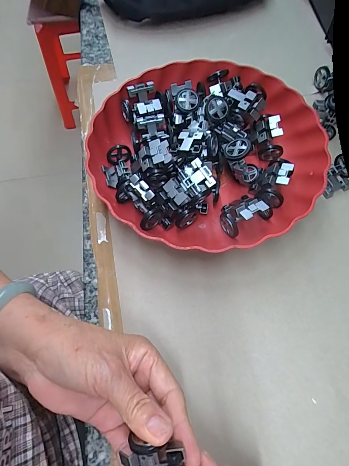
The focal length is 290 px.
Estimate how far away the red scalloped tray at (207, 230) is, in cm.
32.7
